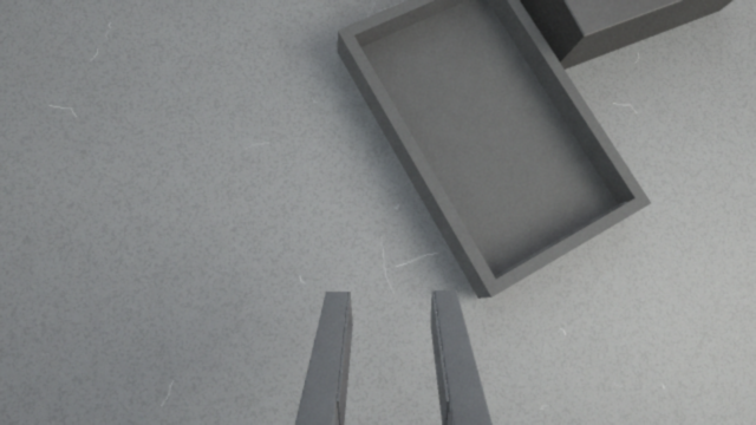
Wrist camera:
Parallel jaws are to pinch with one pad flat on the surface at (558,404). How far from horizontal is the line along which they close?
about 90 degrees
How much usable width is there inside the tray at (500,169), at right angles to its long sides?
about 7.7 centimeters
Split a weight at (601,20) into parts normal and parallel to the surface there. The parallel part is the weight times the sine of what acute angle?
about 1 degree
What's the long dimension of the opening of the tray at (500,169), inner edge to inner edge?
about 12.8 centimeters
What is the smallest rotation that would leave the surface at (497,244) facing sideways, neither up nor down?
about 90 degrees
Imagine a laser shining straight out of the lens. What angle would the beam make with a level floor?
about 77 degrees
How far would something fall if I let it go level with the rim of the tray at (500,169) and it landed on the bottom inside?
about 1.3 centimeters
